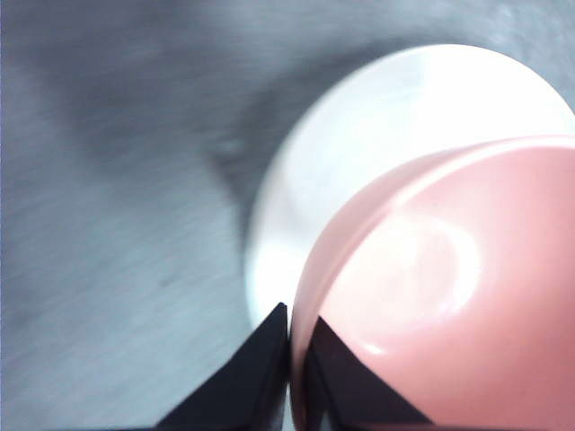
What's the straight distance from the surface at [216, 254] over to the surface at [52, 283]? Roughly is fine. 3 inches
Estimate how far from the lens the surface at [271, 210] is. Roughly is fine. 7 inches
I want to know how far the bowl @ [449, 287] is from the camera. Roughly is fine. Answer 'not visible' if you can't see it. 6 inches
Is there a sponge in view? no
